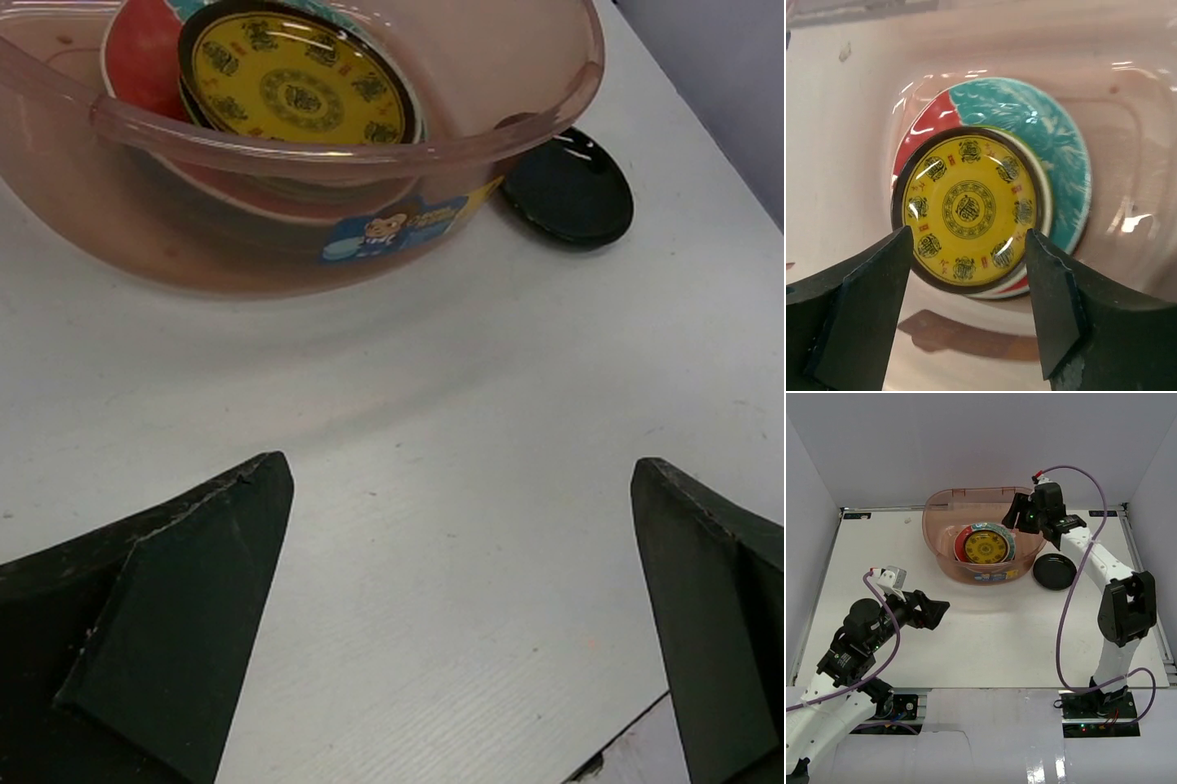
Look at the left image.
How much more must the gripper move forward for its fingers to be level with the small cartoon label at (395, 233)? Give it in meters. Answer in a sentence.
The forward distance from the fingertips along the approach axis to the small cartoon label at (395, 233) is 0.251 meters.
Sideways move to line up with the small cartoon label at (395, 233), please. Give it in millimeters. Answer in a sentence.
The left/right gap between the gripper fingers and the small cartoon label at (395, 233) measures 50 millimeters left.
